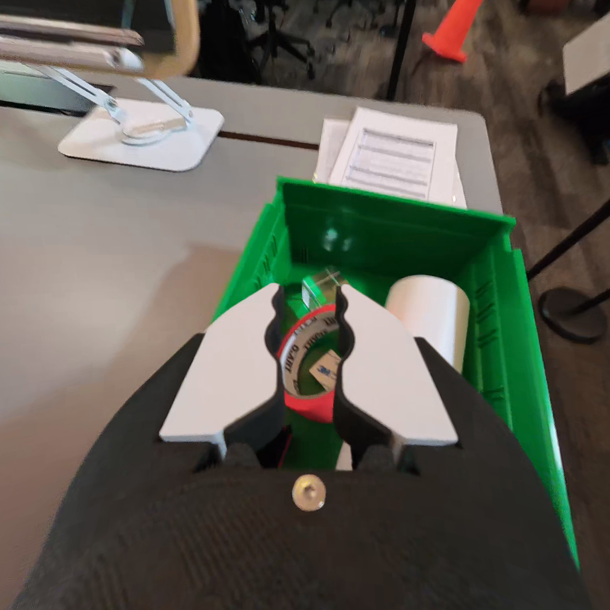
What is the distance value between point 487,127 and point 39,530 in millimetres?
2459

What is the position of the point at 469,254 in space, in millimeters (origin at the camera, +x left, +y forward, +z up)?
(-163, 266, 50)

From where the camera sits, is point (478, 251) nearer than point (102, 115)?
Yes

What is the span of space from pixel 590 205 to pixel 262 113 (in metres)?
1.83

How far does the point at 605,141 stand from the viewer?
1.65 metres

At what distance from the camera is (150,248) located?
0.35 m

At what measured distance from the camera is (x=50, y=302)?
0.31 meters

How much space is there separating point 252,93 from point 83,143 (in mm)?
303

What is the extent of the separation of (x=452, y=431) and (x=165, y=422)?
6.9 centimetres

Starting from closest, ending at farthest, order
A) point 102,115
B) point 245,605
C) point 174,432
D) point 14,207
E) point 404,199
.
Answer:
point 245,605 < point 174,432 < point 404,199 < point 14,207 < point 102,115

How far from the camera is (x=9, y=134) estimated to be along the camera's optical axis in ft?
1.51

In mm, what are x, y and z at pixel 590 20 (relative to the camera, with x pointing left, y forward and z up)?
(-2823, 2619, 2810)

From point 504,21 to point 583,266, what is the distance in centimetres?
299.1

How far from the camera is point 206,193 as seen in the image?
393 mm

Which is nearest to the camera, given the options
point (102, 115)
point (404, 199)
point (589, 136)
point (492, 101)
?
point (404, 199)

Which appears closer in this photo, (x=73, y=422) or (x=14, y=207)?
(x=73, y=422)

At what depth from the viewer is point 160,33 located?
10.79 inches

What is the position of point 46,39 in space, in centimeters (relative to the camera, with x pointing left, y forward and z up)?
(27.1, 29.4, 28.0)

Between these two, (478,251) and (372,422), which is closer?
(372,422)

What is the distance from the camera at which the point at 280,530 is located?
46 millimetres

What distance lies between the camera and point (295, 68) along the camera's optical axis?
208.7 centimetres

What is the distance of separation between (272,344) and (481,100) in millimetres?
2654

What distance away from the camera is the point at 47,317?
0.986 ft
